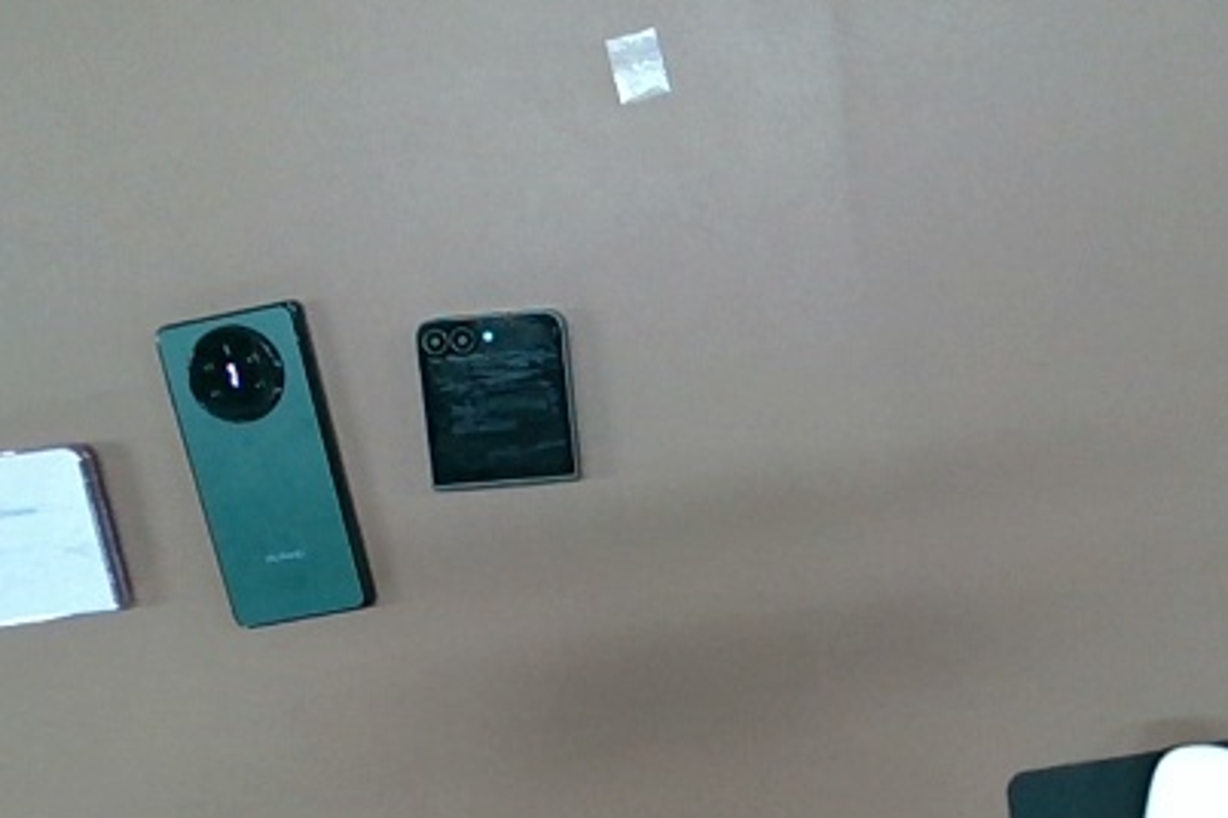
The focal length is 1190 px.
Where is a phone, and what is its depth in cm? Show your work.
Position in the image: (245, 392)
Edge pixels: (227, 317), (305, 618)
Span in the image = sqrt((305 - 227)**2 + (618 - 317)**2) = 311 px
Actual span ~ 15.4 cm
Distance = focal length * actual span / span in the image = 1190 * 15.4 / 311 = 58.9 cm
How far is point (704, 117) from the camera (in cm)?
55.5
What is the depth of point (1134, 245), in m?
0.565
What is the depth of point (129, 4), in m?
0.547
